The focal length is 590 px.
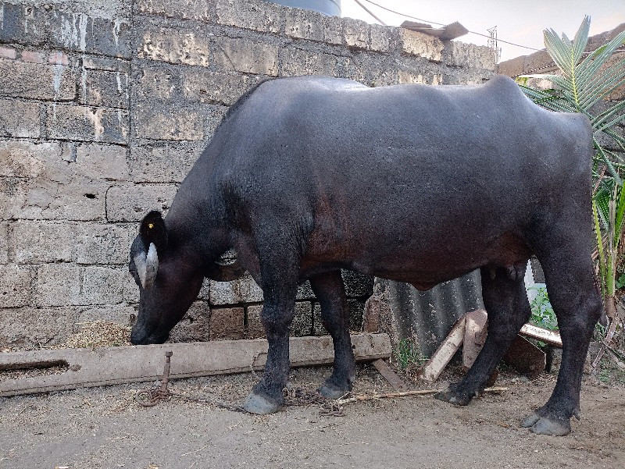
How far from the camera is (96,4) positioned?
14.8 ft

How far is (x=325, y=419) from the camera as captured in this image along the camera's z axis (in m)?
3.31

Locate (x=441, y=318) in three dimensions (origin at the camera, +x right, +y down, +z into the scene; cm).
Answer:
(104, 68, 475)

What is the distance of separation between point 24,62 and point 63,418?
261 cm

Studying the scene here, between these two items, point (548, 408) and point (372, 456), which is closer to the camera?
point (372, 456)

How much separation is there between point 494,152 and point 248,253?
156 centimetres

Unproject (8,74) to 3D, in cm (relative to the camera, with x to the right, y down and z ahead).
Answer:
(-220, -116, 428)

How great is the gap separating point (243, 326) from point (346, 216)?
1.75m

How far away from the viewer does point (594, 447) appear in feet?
9.57

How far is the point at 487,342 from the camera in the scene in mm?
3938

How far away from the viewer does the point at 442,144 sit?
11.0 feet

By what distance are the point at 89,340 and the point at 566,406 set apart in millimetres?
3114

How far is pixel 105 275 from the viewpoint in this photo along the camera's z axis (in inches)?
177

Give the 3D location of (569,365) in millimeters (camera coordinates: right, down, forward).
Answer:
(1432, 732, 3309)

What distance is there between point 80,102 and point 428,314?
124 inches

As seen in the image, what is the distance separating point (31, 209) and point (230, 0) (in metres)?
2.25

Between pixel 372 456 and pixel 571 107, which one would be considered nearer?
pixel 372 456

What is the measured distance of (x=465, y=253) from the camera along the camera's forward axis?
11.4 ft

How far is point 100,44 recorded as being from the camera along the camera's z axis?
4.51 m

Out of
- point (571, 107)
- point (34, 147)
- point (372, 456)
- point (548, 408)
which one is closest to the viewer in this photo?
point (372, 456)

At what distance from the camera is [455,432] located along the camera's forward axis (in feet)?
10.3

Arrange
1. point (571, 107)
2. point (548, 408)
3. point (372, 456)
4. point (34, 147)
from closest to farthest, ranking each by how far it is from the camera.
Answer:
1. point (372, 456)
2. point (548, 408)
3. point (34, 147)
4. point (571, 107)

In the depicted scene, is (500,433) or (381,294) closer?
(500,433)
